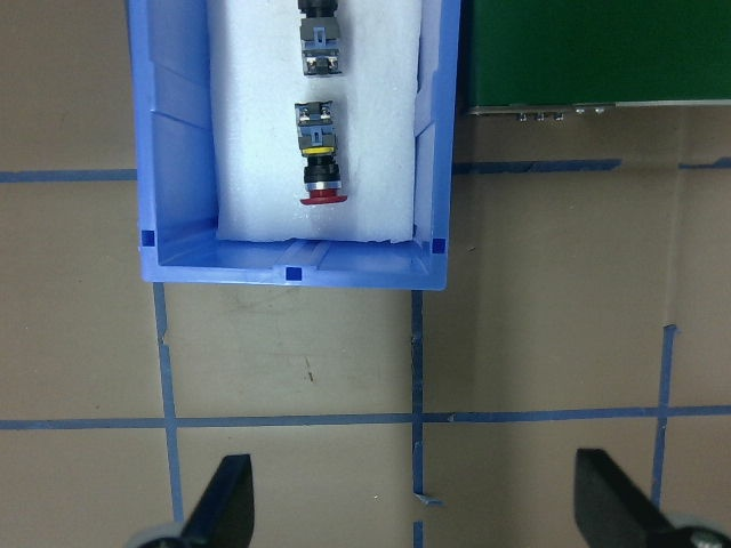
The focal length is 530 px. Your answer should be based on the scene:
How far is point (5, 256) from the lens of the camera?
0.49m

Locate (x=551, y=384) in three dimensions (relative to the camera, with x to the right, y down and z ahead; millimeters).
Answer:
(175, 108, 513)

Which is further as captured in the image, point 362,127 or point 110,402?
point 110,402

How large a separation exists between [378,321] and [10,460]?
39.3 cm

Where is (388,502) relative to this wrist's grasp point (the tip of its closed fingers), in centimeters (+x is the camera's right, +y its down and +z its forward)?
(0.7, 17.4, 37.4)

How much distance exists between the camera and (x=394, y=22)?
0.42m

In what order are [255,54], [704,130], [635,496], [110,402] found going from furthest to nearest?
[110,402] → [704,130] → [255,54] → [635,496]

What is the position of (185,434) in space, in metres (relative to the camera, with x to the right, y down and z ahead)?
(-0.182, 0.159, 0.519)

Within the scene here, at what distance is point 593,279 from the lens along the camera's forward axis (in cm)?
49.5

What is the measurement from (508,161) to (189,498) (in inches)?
17.82

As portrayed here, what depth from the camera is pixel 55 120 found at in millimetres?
466

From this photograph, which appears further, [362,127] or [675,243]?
[675,243]

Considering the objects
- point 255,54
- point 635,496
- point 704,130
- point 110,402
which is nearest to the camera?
point 635,496

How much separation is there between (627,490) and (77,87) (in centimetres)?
51.1

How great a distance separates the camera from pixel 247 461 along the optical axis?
14.3 cm

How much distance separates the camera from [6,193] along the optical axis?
1.564ft

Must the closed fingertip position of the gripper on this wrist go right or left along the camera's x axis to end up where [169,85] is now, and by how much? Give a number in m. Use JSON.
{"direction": "left", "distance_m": 0.148}

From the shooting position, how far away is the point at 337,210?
17.57 inches

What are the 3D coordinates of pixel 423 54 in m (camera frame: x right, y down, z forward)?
(0.041, -0.172, 0.414)

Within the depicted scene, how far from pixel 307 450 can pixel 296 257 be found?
234mm

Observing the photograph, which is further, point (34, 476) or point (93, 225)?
point (34, 476)

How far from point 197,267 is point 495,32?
272 millimetres

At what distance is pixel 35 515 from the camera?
53.4cm

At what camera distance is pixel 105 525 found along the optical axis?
53.7 cm

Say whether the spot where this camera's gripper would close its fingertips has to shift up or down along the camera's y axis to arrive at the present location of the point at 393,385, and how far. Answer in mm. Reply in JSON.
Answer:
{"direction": "down", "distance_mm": 50}

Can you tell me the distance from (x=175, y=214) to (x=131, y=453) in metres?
0.28

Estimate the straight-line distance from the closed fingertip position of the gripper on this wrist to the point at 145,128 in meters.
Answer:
0.28
